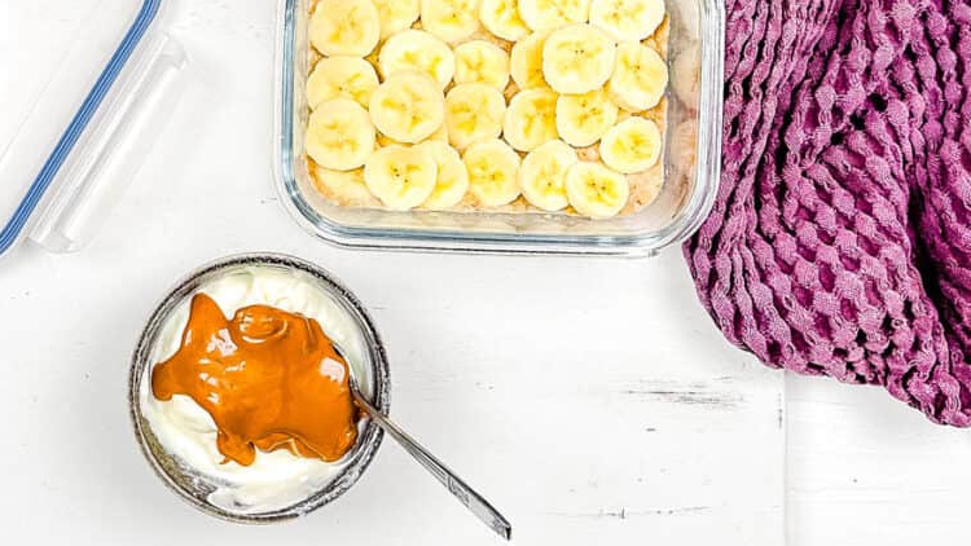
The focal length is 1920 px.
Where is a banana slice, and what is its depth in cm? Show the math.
Pixel: (627, 8)
Endpoints: (591, 5), (666, 10)
Apparent size = sqrt((666 - 591)**2 + (10 - 5)**2) = 75 px
Actual size ~ 3.4 cm
Distance from the camera = focal length * actual size / apparent size = 1920 * 3.4 / 75 = 87.0 cm
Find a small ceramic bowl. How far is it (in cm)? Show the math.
Pixel: (206, 481)
Endpoints: (161, 479), (357, 302)
Apparent size = sqrt((357 - 161)**2 + (479 - 302)**2) = 264 px
Actual size ~ 12.1 cm
Distance from the camera = focal length * actual size / apparent size = 1920 * 12.1 / 264 = 88.0 cm
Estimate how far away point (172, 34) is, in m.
0.910
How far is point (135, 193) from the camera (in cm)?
90.8
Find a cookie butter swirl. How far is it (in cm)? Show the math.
Pixel: (263, 381)
Endpoints: (181, 342), (356, 428)
Apparent size = sqrt((356 - 181)**2 + (428 - 342)**2) = 195 px
Actual size ~ 8.7 cm
Distance from the camera = focal length * actual size / apparent size = 1920 * 8.7 / 195 = 85.7 cm
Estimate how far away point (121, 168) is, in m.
0.909
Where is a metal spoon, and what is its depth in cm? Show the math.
Pixel: (438, 470)
Endpoints: (350, 390), (510, 535)
Apparent size = sqrt((510 - 350)**2 + (535 - 390)**2) = 216 px
Actual size ~ 9.5 cm
Distance from the camera = focal length * actual size / apparent size = 1920 * 9.5 / 216 = 84.4 cm
